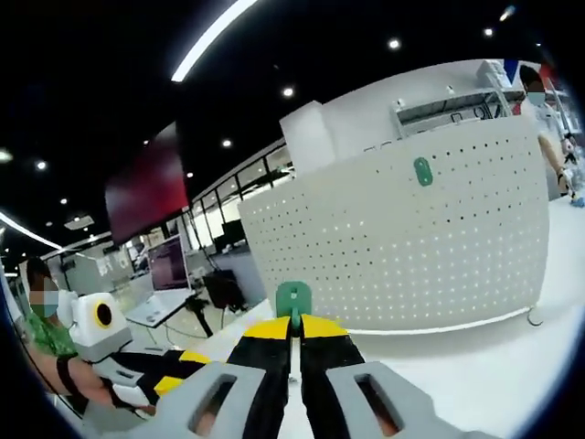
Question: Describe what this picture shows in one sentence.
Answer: A gripper with yellow-and-black fingers holds a green part in front of a white perforated board on a white table, with people and screens in the room around it.

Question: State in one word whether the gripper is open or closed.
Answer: Closed

Question: Is the white perforated mounting plate located at (402,247) more remote from the camera than the green hook assembly located at (294,299)?
Answer: Yes.

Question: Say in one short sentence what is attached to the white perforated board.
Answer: A green oblong piece is on the upper part of the white perforated board.

